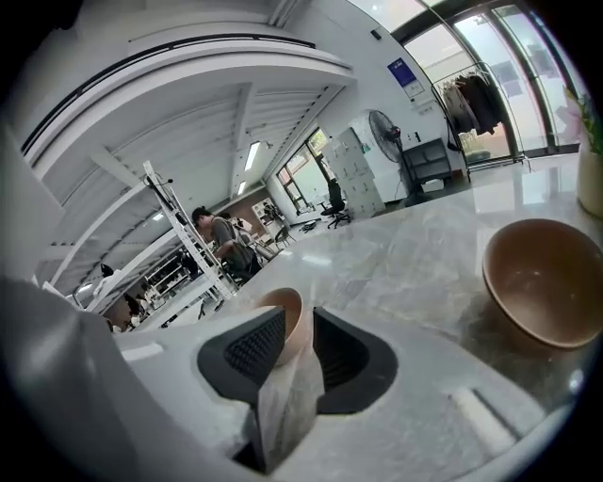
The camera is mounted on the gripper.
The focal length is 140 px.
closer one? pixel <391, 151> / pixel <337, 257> pixel <337, 257>
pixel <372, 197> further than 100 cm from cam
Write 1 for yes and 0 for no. 1
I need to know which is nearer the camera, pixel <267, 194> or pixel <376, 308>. pixel <376, 308>
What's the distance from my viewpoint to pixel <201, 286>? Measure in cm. 85.6 cm
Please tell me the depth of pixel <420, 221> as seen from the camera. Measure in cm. 23.2 cm
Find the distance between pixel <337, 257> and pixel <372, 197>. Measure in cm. 290.8 cm
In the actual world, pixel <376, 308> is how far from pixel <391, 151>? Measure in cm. 259.0 cm
